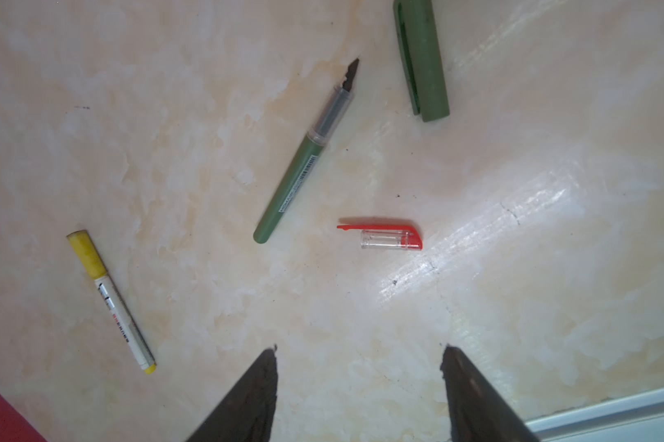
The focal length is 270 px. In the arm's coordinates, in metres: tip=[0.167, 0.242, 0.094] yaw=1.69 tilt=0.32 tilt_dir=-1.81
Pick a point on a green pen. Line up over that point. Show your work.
Green pen: pixel (319, 135)
Going straight down, the gripper lands at: (396, 247)
Gap right in the picture ≈ -0.043 m
Gap up in the picture ≈ 0.062 m
Picture right, in the arm's axes = (cos(yaw), sin(yaw)) = (cos(1.69), sin(1.69)) = (-0.119, 0.993)
Picture up, in the arm's axes = (-sin(yaw), cos(yaw)) = (-0.993, -0.119)
Move = gap right × picture right + gap up × picture up = -0.043 × (-0.119, 0.993) + 0.062 × (-0.993, -0.119) = (-0.056, -0.050) m
Target = tip + move = (0.167, 0.242) + (-0.056, -0.050) = (0.111, 0.192) m
Distance to move = √((-0.056)² + (-0.050)²) = 0.075 m
Already lined up (within 0.02 m)? 0.075 ≥ 0.02, so no
